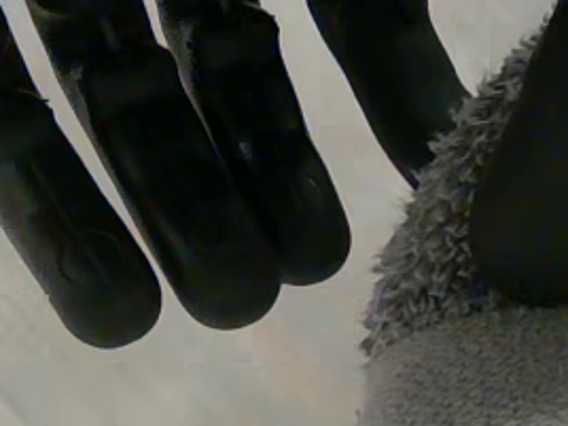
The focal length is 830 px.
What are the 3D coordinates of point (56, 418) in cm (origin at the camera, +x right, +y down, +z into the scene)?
(-15.0, 13.6, 54.1)

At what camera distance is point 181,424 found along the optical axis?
0.530 m

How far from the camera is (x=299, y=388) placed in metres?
0.527

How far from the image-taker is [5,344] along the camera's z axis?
1.830ft

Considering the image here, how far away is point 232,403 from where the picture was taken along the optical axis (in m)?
0.529

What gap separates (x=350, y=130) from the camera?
0.568 m

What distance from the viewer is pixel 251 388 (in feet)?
1.739

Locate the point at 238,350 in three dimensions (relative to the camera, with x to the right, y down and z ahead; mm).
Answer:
(-29, 90, 537)

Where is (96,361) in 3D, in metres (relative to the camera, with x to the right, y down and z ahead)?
(-0.124, 0.098, 0.547)

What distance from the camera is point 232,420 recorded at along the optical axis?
0.527 metres

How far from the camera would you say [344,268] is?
54.2cm

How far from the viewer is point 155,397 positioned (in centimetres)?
53.6
